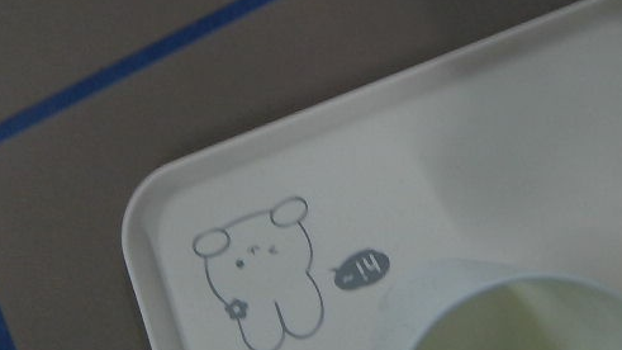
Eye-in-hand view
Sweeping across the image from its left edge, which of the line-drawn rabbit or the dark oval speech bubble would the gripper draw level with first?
the line-drawn rabbit
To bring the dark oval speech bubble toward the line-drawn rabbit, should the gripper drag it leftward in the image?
yes
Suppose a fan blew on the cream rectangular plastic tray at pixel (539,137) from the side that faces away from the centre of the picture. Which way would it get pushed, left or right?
left
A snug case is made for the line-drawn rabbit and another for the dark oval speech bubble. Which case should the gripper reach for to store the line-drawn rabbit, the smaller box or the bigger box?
the bigger box
